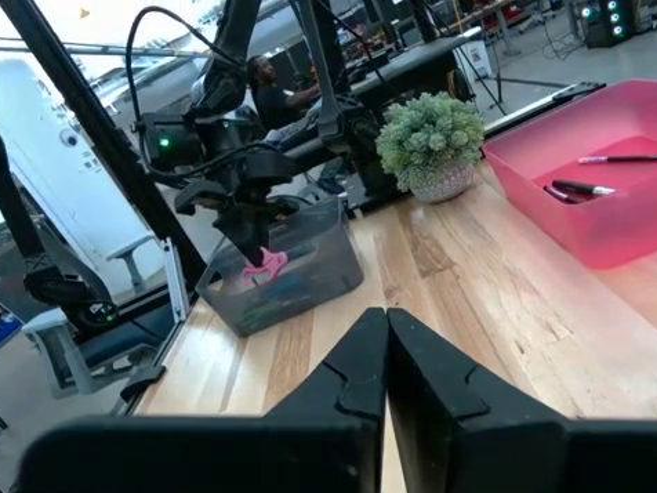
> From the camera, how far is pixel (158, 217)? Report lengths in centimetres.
77.7 cm.
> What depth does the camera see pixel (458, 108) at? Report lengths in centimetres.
57.8 cm.
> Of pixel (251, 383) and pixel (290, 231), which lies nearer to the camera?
Pixel (251, 383).
